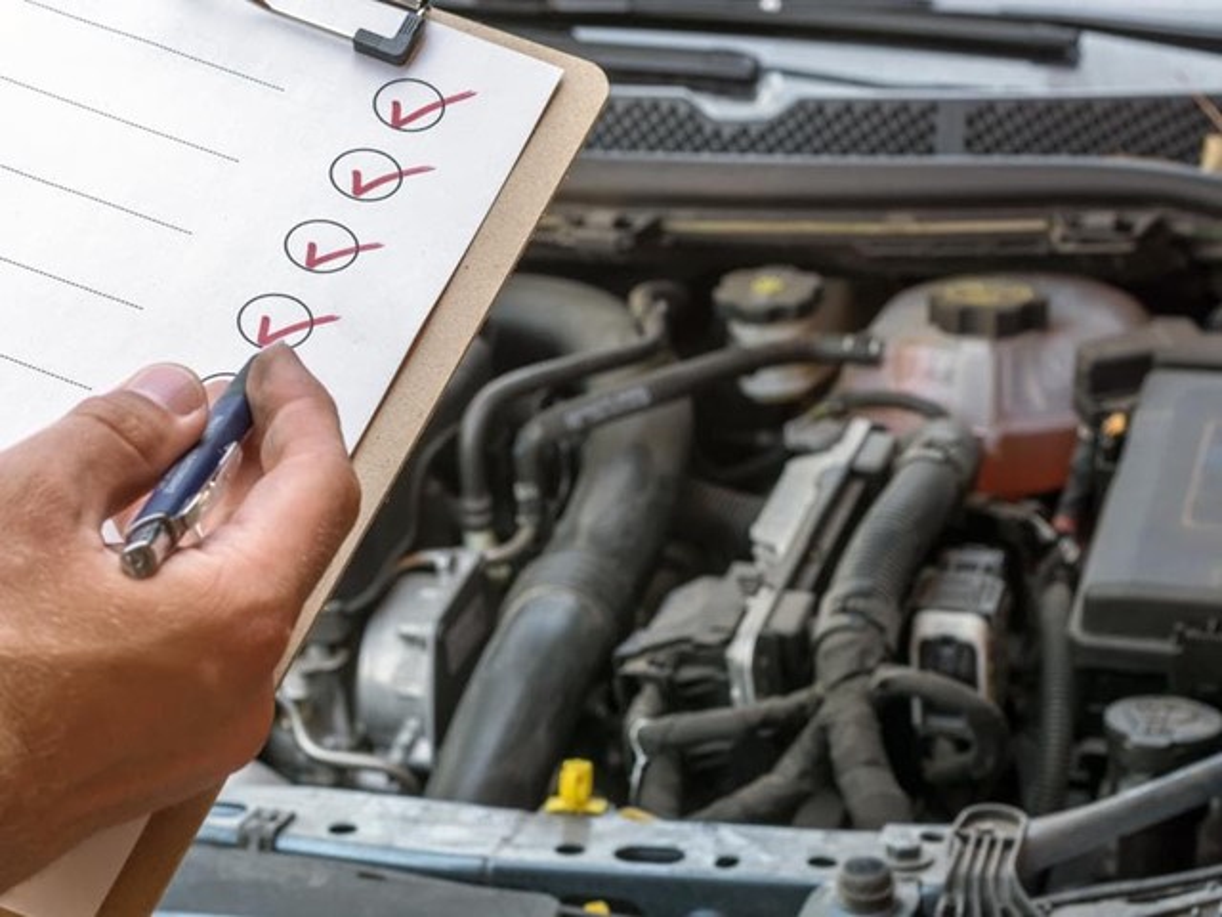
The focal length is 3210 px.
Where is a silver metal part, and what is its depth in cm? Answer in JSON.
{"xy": [787, 543], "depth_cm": 221.1}
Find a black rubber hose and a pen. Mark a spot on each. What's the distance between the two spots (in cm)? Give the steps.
Black rubber hose: at (568, 581), depth ≈ 222.0 cm
Pen: at (188, 484), depth ≈ 147.7 cm
Offset in the image plane ≈ 18.1 cm
Depth offset = 222.0 − 147.7 = 74.3 cm
Straight-line distance = √(offset in the image plane² + depth offset²) = √(18.1² + 74.3²) = 76.5 cm
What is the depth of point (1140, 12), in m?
2.56
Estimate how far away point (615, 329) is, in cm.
249.7
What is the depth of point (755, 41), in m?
2.63
